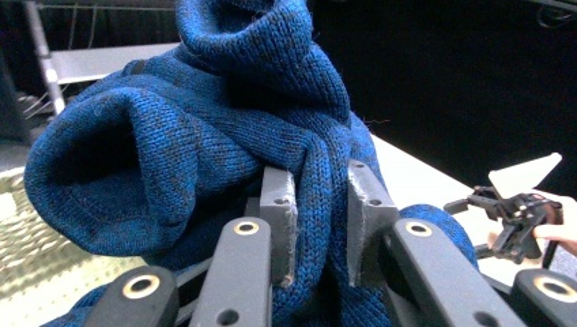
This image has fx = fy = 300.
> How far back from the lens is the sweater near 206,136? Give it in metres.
0.091 m
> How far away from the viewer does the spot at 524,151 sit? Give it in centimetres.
96.1 cm
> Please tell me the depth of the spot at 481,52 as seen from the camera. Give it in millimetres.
979 mm
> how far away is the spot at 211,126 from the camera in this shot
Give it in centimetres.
9.4 cm
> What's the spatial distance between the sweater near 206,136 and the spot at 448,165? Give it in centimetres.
125.7 cm
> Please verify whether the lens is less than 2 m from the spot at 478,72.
yes
